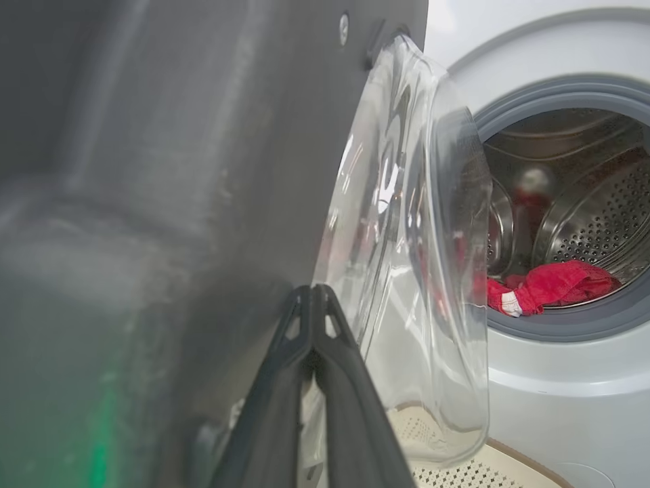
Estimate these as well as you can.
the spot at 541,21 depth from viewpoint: 35.2 centimeters
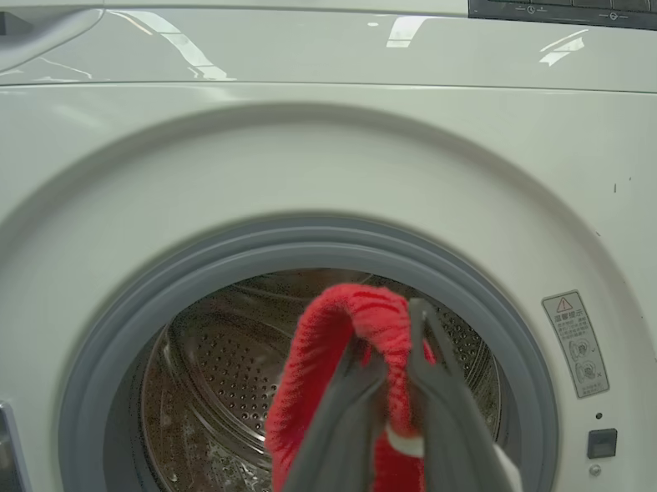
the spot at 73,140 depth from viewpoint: 24.7 centimeters
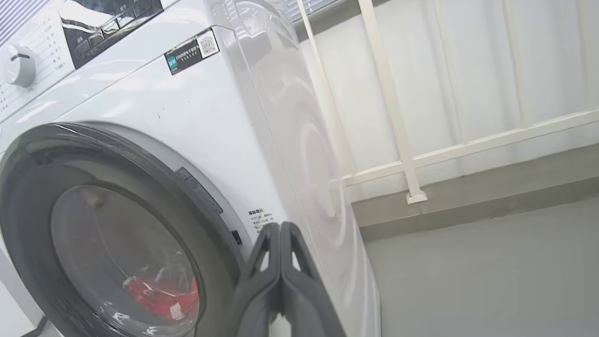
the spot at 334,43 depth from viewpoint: 125.5 centimeters
